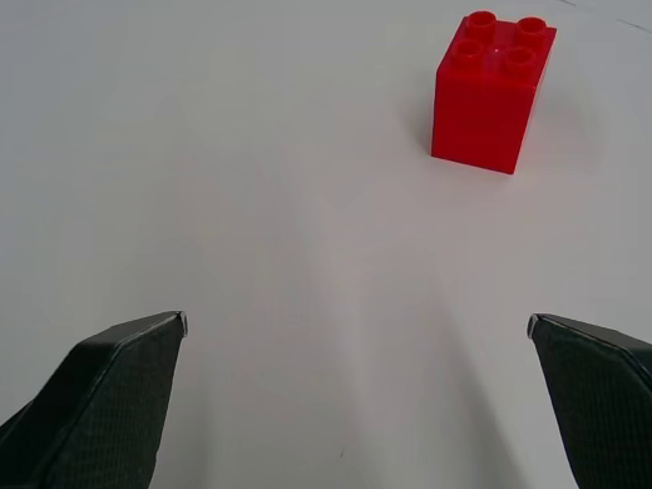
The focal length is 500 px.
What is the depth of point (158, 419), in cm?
8.7
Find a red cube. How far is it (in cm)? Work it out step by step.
Position in the image: (492, 90)
Edges: (436, 72), (533, 102)
Size in the image = √((533 - 436)² + (102 - 72)²) = 102 px
Real size ≈ 3.2 cm
Depth = focal length · real size / size in the image = 500 · 3.2 / 102 = 15.7 cm
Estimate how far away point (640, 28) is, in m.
0.217
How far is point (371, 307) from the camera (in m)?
0.154
